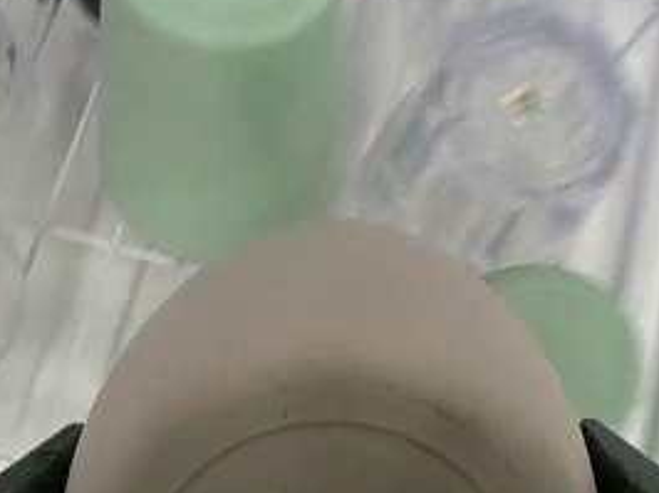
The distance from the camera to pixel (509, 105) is 30.1cm.
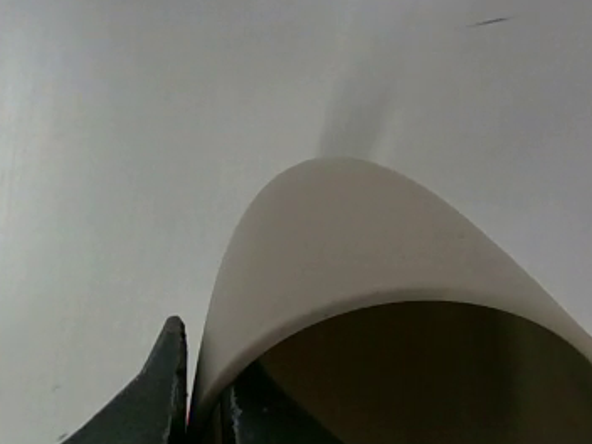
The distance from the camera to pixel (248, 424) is 8.6cm.
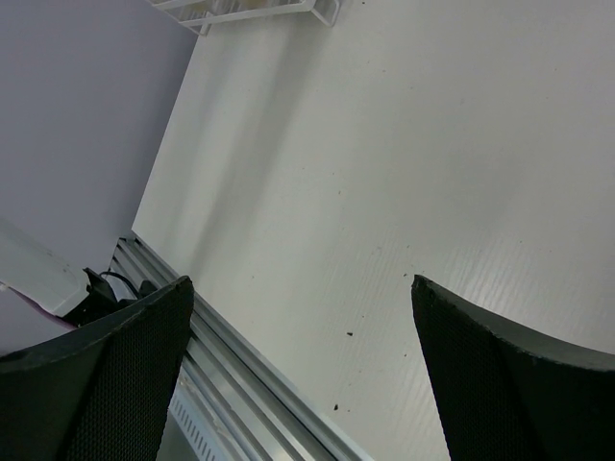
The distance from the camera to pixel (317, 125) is 45.1cm.
